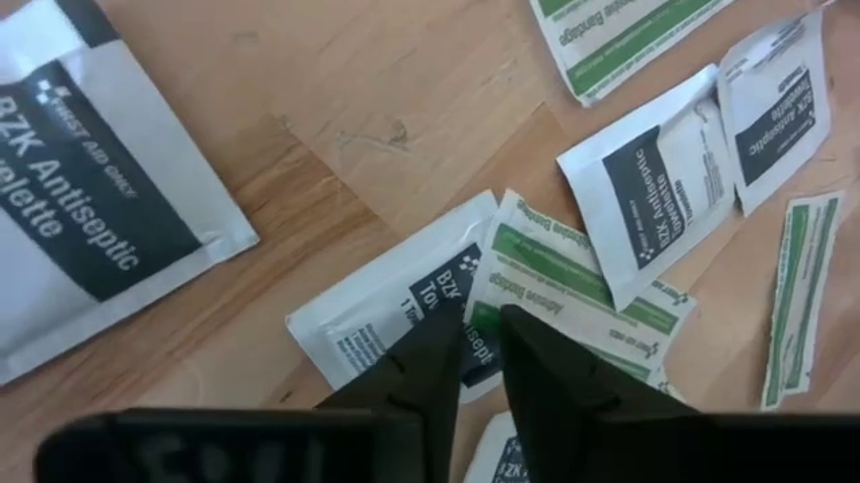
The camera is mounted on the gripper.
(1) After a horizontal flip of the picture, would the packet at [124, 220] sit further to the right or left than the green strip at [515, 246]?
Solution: right
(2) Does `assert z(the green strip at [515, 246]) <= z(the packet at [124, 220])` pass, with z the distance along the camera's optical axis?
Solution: no
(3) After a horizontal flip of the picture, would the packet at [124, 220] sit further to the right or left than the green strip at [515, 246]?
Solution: right
